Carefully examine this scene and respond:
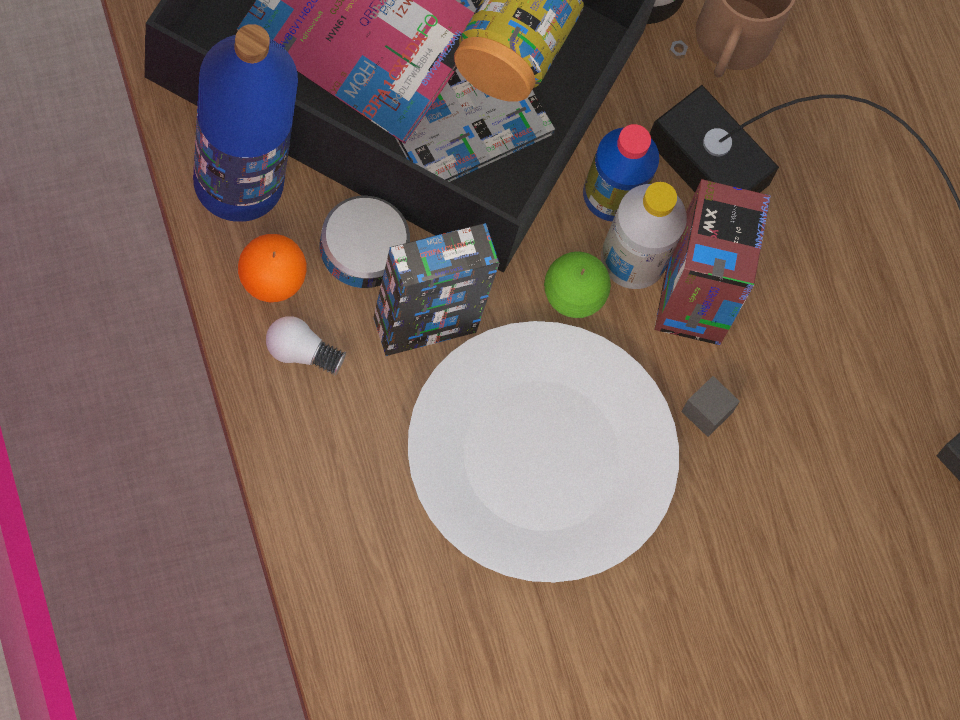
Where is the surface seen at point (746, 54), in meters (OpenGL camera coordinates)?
(0.264, 0.303, -2.928)

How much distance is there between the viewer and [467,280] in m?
2.68

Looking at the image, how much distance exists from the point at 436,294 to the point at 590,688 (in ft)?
1.28

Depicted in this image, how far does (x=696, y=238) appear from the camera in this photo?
2.71 m

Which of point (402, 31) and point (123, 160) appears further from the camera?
point (123, 160)

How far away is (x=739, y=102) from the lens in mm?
2950

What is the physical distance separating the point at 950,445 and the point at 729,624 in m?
0.27

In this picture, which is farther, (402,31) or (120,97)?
(120,97)

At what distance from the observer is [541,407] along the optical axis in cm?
281.3

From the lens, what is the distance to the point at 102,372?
134.38 inches

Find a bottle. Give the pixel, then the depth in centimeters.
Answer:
(643, 235), 276.1 centimeters

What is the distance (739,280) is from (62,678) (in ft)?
2.45

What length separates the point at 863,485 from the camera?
2828 millimetres

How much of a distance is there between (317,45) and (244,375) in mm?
337

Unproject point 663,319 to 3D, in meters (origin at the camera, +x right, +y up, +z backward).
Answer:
(0.175, 0.039, -2.827)

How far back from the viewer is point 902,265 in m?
2.91

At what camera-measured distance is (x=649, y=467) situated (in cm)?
279.6

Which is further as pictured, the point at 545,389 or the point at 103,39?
the point at 103,39
